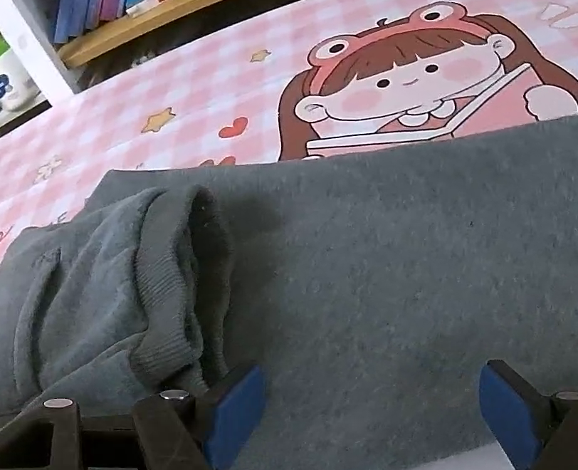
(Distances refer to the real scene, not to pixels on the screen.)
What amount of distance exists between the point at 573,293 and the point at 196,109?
351mm

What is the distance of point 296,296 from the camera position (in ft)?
0.831

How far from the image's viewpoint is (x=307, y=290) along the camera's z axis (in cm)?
25.3

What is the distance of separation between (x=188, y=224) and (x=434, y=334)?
0.427 feet

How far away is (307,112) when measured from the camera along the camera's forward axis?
1.248 feet

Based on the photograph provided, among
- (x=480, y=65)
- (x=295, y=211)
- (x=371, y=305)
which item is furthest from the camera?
(x=480, y=65)

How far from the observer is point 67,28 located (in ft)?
2.091

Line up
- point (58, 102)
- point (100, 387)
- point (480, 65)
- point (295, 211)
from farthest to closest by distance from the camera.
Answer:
1. point (58, 102)
2. point (480, 65)
3. point (295, 211)
4. point (100, 387)

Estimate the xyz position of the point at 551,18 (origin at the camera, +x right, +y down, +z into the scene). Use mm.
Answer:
(199, -171, 354)

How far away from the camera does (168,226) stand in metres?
0.248

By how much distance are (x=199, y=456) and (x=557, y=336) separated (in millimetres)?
162

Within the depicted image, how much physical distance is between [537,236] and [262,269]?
0.135 metres

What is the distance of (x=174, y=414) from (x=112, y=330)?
15.5 cm

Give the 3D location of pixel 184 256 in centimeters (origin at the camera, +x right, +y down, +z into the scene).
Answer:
(-4.9, 1.0, 24.4)

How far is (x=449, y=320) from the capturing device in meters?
0.214

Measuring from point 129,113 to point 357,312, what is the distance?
0.364 metres

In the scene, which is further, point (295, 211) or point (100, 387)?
point (295, 211)

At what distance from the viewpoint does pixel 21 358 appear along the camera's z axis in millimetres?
240

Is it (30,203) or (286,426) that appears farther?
(30,203)

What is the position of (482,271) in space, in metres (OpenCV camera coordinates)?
(0.084, 0.016, 0.221)

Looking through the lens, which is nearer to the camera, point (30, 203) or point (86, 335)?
point (86, 335)

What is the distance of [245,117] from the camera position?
409 millimetres

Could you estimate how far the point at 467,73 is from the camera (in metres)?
0.343
